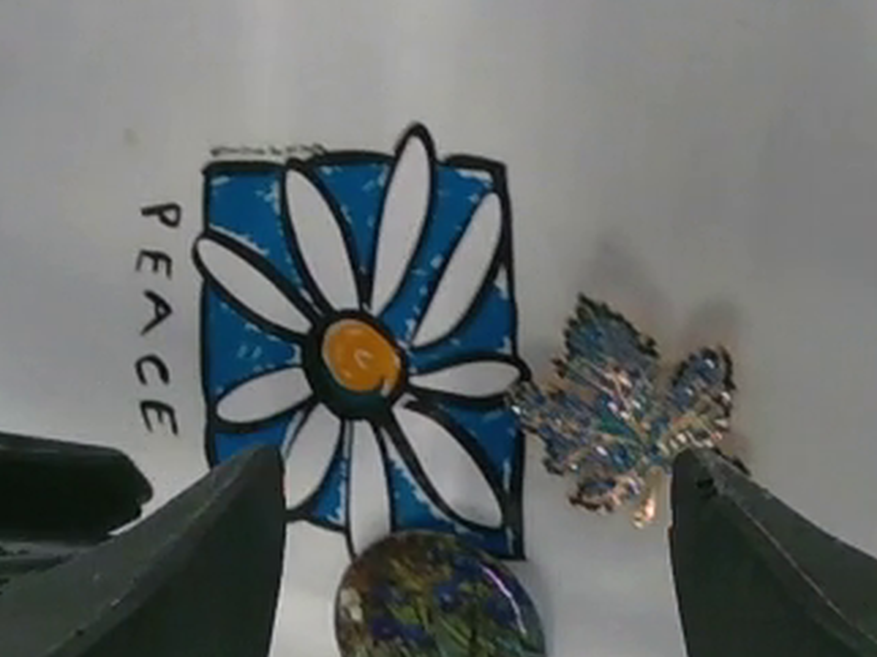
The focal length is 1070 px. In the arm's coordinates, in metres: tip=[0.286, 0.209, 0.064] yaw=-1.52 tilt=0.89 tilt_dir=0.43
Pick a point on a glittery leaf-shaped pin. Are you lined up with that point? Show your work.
Glittery leaf-shaped pin: pixel (619, 415)
Where the gripper would land if it went straight down: (577, 432)
Error right in the picture: about 0.008 m
Error up in the picture: about 0.003 m
Picture right, in the arm's axes = (cos(yaw), sin(yaw)) = (cos(-1.52), sin(-1.52)) = (0.051, -0.999)
Picture up, in the arm's axes = (-sin(yaw), cos(yaw)) = (0.999, 0.051)
Move = error right * picture right + error up * picture up = 0.008 * (0.051, -0.999) + 0.003 * (0.999, 0.051) = (0.003, -0.008) m
Goal = tip + move = (0.286, 0.209) + (0.003, -0.008) = (0.289, 0.201) m
Length of the move = sqrt(0.003^2 + (-0.008)^2) = 0.009 m
Lined up (within 0.02 m)? 0.009 < 0.02, so yes
